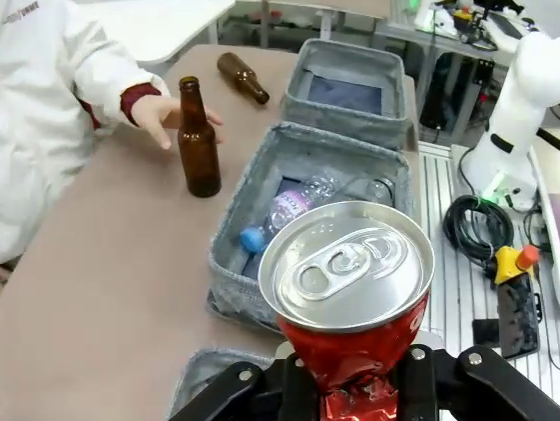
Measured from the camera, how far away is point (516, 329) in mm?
475

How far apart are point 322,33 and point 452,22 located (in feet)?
2.18

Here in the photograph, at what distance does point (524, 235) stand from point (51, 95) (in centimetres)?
100.3

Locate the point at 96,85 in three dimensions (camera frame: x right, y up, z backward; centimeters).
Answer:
(-31.9, 21.7, -54.8)

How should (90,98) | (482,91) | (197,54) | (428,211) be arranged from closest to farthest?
1. (90,98)
2. (428,211)
3. (197,54)
4. (482,91)

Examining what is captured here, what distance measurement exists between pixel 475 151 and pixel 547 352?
0.48 meters

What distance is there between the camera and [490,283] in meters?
0.63

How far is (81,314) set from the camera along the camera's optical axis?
0.42 metres

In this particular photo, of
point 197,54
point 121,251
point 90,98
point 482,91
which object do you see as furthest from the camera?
point 482,91

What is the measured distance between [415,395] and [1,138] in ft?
2.07

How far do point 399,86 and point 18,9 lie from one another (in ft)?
2.45

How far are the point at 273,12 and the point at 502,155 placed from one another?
2.59 m

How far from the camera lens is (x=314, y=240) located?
10.5cm

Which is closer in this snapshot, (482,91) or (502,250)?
(502,250)

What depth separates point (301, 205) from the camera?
0.48m

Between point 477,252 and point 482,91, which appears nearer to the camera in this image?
point 477,252

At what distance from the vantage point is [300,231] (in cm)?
10.8

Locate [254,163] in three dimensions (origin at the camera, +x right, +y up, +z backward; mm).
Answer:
(-35, 62, -477)

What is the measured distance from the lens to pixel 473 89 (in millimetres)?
1630

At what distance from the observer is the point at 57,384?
350 mm

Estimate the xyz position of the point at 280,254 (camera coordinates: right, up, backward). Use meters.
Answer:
(0.000, -0.013, -0.103)

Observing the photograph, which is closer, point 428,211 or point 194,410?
point 194,410

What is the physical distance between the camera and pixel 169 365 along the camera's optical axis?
1.264 feet
